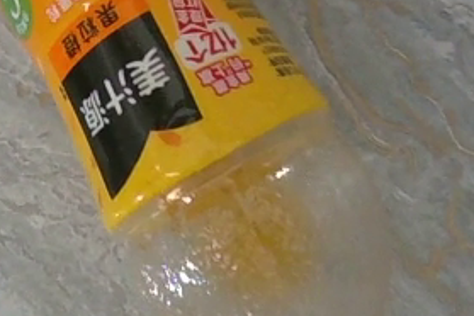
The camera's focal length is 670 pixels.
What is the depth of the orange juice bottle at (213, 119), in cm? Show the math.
Physical size ≈ 5.4 cm
Edges: (92, 184), (301, 73)
Size in pixels = √((301 − 92)² + (184 − 73)²) = 237 px
Depth = focal length × physical size / size in pixels = 670 × 5.4 / 237 = 15.3 cm
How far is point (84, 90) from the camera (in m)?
0.150
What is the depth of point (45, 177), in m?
0.206
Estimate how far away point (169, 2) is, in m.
0.143
